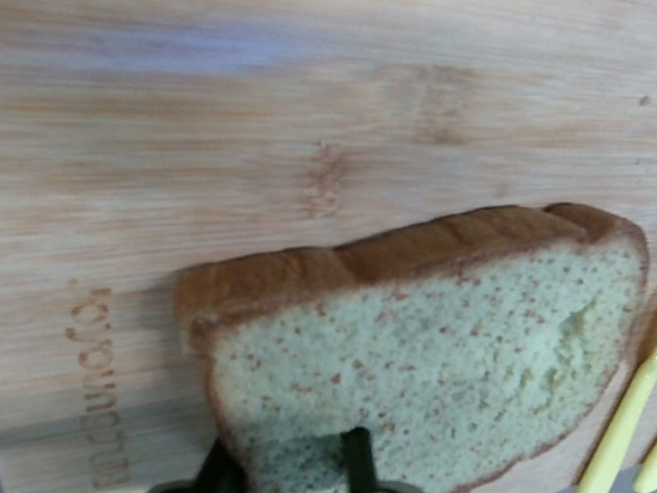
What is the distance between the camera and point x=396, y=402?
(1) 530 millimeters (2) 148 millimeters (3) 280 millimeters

(2)

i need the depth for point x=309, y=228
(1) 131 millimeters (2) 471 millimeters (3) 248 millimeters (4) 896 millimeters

(1)

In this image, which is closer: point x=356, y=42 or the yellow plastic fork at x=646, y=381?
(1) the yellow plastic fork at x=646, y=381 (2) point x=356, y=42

(2)

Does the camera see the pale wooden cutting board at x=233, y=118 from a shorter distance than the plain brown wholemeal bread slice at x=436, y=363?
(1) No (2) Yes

(2)

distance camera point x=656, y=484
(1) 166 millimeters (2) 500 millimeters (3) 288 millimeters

(3)

